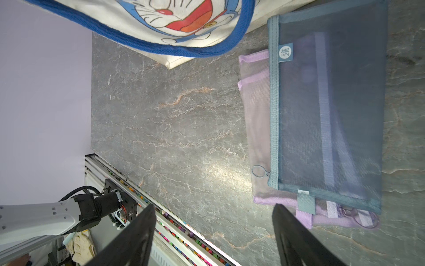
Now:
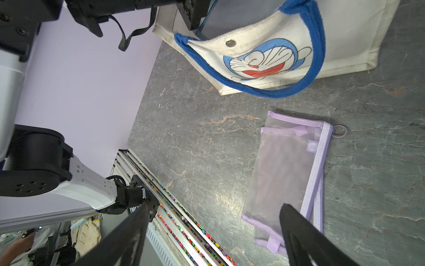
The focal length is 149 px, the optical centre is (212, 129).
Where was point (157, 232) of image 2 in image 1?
hidden
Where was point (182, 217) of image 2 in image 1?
[162, 212]
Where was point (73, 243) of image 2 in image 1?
[71, 254]
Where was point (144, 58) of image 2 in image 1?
[76, 41]
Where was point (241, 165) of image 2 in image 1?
[205, 147]
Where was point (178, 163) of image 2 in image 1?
[144, 158]
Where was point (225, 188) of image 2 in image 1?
[194, 176]
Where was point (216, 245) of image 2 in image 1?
[198, 232]
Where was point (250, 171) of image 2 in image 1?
[215, 152]
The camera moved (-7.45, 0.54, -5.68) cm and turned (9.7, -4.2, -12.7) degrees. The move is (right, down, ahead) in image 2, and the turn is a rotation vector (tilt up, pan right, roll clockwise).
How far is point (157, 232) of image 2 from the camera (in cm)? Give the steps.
Match in image 1: hidden, so can't triangulate
Depth ~ 47.9 cm
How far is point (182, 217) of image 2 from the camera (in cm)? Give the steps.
Match in image 1: (162, 212)
Lens distortion: small, but non-square pixels can throw off triangulation
Depth ~ 45.1 cm
